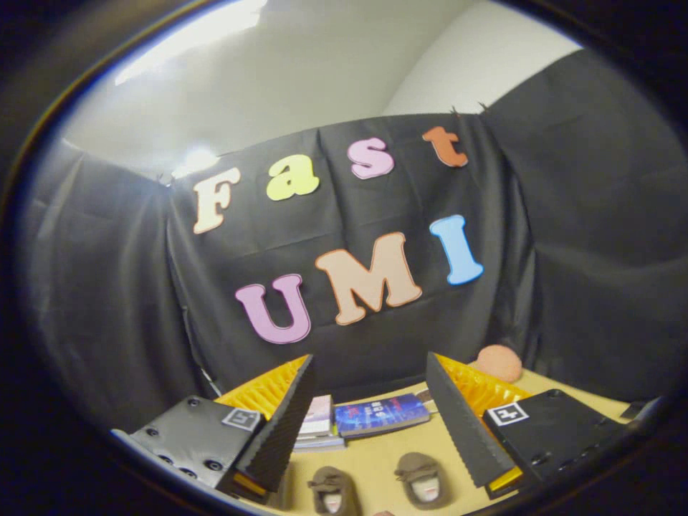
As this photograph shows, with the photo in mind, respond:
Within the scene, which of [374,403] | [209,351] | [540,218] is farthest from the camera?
[209,351]

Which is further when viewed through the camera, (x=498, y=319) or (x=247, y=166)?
(x=247, y=166)

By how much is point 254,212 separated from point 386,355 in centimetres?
88.8

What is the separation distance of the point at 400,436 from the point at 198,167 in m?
1.711

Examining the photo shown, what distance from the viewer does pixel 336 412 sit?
0.571m

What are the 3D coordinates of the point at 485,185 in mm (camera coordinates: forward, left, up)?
(899, -640, 400)

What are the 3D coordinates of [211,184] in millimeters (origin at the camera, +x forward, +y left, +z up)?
(1002, 680, 424)

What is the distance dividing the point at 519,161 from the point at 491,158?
0.145 m

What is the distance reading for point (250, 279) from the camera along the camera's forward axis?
3.045 ft

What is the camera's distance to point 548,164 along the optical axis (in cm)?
63.0

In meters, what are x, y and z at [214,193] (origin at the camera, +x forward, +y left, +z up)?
(0.993, 0.645, 0.364)

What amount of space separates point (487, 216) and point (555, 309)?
0.584 m

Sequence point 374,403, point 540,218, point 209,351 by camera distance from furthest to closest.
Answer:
point 209,351 → point 540,218 → point 374,403

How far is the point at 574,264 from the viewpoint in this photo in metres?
0.597

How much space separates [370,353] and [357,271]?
383 mm

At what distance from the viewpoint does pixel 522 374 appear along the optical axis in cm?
49.8

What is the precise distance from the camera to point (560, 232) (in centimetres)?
66.0

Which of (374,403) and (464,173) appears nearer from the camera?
(374,403)

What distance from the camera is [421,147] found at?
0.956m

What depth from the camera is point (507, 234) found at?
0.863 m

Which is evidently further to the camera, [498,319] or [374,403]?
[498,319]

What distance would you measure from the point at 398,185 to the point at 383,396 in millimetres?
943

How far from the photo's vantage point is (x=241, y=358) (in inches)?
34.88
